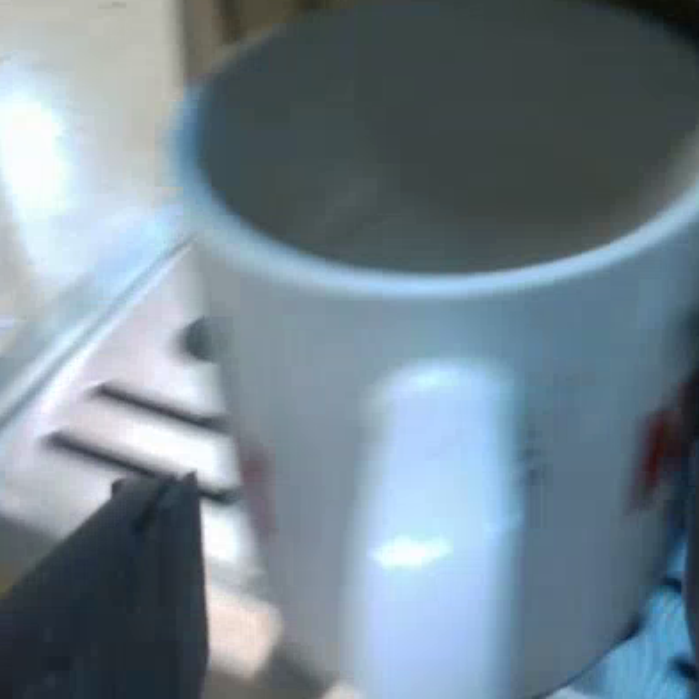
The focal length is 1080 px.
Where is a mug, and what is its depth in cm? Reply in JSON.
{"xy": [463, 148], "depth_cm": 19.2}
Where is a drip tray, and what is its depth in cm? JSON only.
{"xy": [73, 415], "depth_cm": 24.4}
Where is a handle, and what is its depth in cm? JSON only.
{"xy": [429, 522], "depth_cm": 11.8}
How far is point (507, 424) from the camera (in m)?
0.132
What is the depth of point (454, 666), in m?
0.114
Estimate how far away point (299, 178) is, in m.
0.185
